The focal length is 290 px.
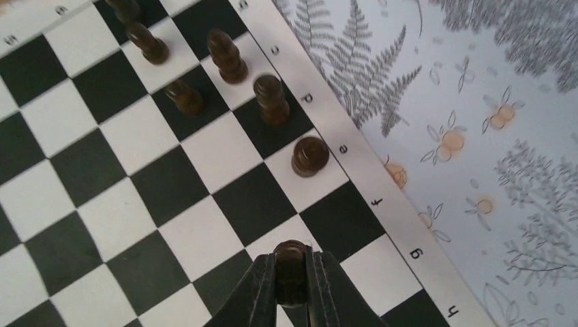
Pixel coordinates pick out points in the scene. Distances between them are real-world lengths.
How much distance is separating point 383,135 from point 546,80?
0.11 metres

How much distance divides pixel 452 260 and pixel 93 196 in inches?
8.54

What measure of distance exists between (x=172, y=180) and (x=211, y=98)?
5.5 cm

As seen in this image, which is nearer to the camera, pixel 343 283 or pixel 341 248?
pixel 343 283

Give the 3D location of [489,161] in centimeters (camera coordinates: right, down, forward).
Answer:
(11.9, -0.3, 17.4)

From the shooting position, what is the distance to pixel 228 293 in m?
0.17

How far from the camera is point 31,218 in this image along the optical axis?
6.89 inches

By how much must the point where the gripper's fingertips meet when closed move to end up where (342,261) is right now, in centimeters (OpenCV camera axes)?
(2.8, 2.1, 7.4)

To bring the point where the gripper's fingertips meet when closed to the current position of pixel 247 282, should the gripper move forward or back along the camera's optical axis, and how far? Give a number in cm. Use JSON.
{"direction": "back", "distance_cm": 2.4}

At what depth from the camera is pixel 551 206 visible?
0.17 metres

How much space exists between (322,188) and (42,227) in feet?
0.56

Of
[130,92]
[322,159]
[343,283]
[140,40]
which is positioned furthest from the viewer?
[130,92]

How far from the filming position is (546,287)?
0.546 feet

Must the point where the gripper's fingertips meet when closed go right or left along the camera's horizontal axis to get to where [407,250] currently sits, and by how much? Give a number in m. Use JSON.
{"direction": "right", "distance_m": 0.066}

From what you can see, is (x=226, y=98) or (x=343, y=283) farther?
(x=226, y=98)

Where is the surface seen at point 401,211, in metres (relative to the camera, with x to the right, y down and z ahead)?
(0.065, 0.027, 0.170)

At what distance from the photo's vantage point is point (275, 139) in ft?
0.58

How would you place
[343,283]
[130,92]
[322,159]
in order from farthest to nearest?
[130,92] → [322,159] → [343,283]

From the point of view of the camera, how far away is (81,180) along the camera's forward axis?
6.95 inches

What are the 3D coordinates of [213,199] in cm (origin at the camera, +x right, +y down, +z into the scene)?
(-4.6, 2.0, 17.4)

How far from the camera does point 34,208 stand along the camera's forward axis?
0.18 m

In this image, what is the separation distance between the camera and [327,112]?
0.18 metres

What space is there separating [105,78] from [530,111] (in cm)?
26.4

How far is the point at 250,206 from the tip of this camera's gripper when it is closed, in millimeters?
82

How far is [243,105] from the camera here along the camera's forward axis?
179 mm

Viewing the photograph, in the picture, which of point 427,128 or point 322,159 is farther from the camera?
point 427,128
